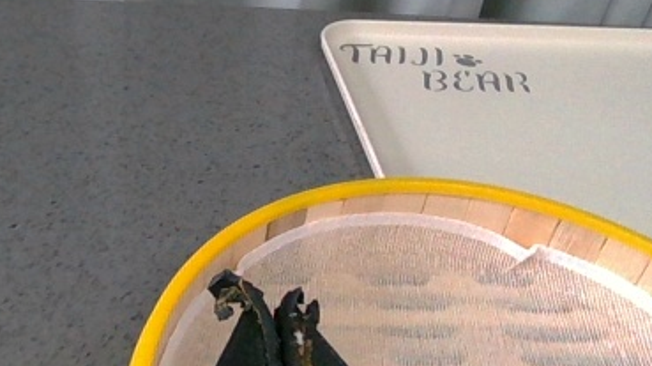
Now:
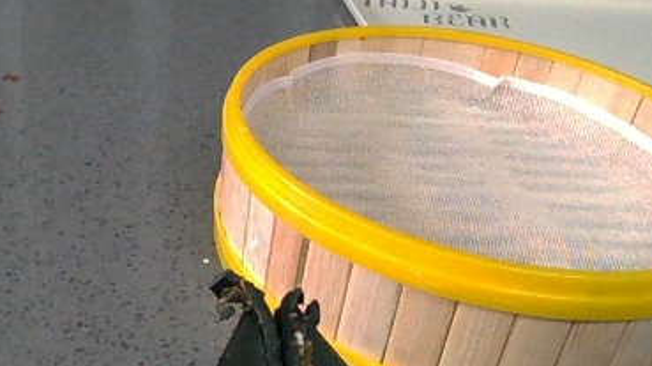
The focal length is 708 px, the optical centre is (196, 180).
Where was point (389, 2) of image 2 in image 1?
[382, 54]
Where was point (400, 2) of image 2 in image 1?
[395, 54]
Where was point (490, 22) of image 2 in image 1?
[505, 82]
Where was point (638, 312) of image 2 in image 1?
out of view
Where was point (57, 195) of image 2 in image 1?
out of view
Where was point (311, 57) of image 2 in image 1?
[268, 235]
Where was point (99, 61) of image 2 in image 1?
[9, 171]
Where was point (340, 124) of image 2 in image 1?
hidden
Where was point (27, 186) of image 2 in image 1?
out of view
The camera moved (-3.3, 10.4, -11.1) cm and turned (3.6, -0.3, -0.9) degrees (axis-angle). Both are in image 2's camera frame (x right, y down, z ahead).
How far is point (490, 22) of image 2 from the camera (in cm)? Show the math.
In image 1: (505, 82)
Lens distortion: small
Without the rotation = (505, 82) rotated by (-3.6, 0.3, 0.9) degrees = (509, 132)
Disparity in y = 132 - 22 = 110 px
Pixels from centre = 132 - 180 = -48 px
Depth = (focal length * move down - pixels from centre * move ahead) / disparity = (708 * 10.4 - (-48) * (-11.1)) / 110 = (7363.2 - 532.8) / 110 = 6830.4 / 110 = 62.1 cm
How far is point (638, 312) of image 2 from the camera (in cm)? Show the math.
In image 1: out of view, so can't triangulate
Estimated depth ~ 21.7 cm
